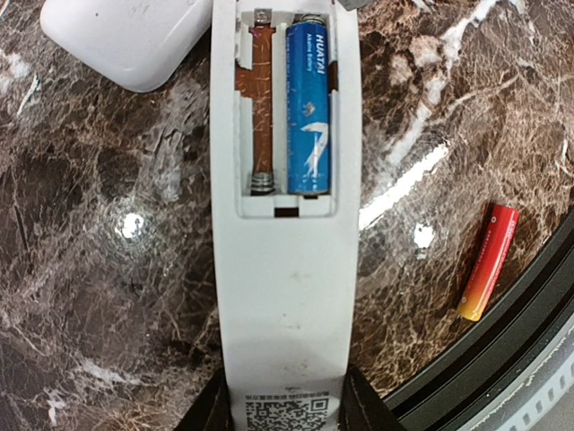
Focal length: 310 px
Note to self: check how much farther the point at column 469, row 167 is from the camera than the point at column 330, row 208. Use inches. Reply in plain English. Just about 0.8 inches.
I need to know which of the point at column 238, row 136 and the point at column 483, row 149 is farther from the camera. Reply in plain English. The point at column 483, row 149, I'd say.
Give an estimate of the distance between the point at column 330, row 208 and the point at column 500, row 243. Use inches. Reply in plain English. It's about 2.7 inches.
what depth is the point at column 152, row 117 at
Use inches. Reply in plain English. I'd say 3.4 inches.
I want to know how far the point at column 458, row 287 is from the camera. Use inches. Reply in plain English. Roughly 3.9 inches from the viewpoint.
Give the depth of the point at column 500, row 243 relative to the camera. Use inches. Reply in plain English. I'd say 3.5 inches.
